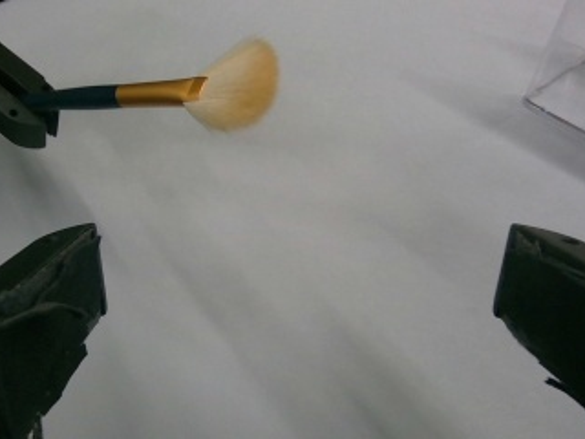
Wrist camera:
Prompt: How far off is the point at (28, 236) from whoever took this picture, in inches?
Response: It's 8 in away.

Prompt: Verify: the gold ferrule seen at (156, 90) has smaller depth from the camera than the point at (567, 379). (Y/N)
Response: N

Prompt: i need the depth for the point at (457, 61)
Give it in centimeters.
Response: 25 cm.

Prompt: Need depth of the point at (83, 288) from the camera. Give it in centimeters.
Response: The camera is 7 cm from the point at (83, 288).

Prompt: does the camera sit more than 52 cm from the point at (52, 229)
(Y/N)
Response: N

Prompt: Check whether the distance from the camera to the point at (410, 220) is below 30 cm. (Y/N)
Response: Y

